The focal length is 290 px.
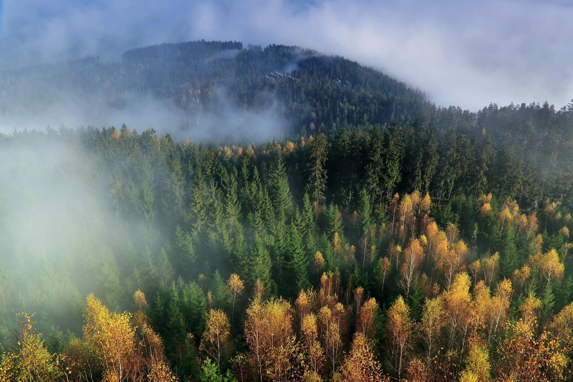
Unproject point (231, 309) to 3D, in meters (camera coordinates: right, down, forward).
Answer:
(-8.47, 18.37, 44.56)

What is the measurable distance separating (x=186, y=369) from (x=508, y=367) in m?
31.2

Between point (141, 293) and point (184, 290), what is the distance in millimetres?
10310

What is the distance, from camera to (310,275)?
50.7 metres

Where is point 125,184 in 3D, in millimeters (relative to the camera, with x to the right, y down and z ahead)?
(-42062, -1571, 74938)

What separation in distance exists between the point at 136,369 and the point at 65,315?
26565 mm

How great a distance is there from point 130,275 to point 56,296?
1040cm

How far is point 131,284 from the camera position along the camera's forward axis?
48.6 meters

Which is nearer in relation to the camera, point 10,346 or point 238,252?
point 10,346

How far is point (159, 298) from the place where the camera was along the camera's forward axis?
139ft

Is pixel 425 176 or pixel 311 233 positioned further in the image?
pixel 425 176

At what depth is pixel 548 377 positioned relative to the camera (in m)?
31.0

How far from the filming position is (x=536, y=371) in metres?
19.9

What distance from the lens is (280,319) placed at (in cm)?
3484

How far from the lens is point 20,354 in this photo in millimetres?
26656

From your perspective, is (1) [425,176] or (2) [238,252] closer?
(2) [238,252]

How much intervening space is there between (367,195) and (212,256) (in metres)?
33.9

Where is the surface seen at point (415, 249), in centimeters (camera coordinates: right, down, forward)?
(2176, 990, 4856)

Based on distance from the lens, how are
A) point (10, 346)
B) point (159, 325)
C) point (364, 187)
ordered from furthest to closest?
point (364, 187) → point (159, 325) → point (10, 346)

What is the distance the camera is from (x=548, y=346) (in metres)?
18.2

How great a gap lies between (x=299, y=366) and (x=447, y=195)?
185ft

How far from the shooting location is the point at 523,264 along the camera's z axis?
49.0 metres

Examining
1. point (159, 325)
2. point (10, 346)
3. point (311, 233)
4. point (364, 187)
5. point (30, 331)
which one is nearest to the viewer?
point (10, 346)
